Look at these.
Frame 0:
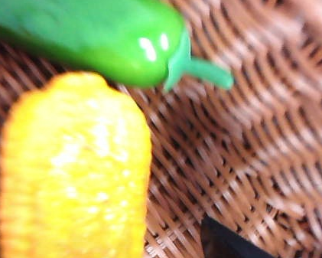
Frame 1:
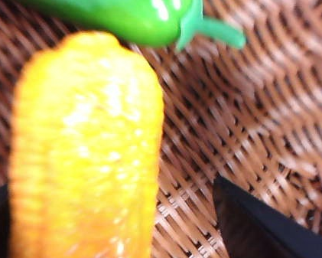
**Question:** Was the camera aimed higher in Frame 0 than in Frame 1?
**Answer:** Yes

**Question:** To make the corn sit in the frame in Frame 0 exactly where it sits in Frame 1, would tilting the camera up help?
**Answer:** No

